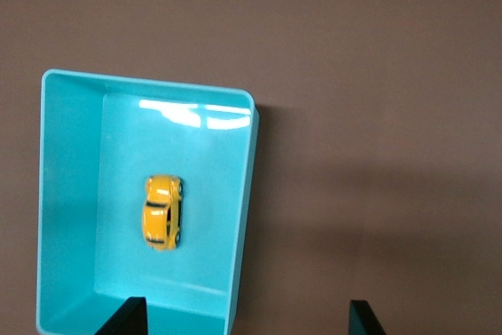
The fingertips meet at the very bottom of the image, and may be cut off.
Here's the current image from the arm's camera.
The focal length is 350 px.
### Which side of the fingers is the turquoise bin located at (114, 131) on, and how far over? Reply in plain English.
It comes to 21.0 cm to the left.

### Which side of the fingers is the yellow beetle car located at (162, 207) on, and how far over? Reply in plain English.
It comes to 13.3 cm to the left.

### Looking at the wrist camera feed, what's the up/down separation between the turquoise bin located at (114, 131) and the gripper's pointing line? Reply in plain English.
Nudge it 11.5 cm up.

